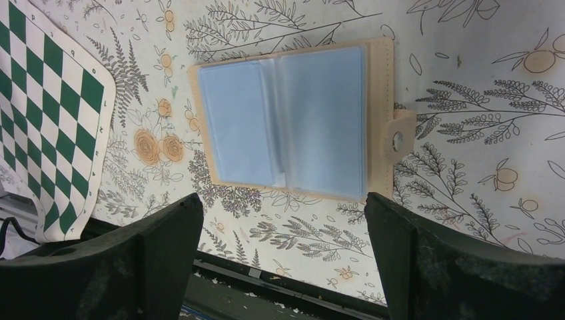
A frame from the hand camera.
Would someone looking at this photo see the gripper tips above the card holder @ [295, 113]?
No.

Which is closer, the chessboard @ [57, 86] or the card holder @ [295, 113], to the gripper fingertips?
The card holder.

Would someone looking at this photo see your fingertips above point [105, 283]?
Yes.

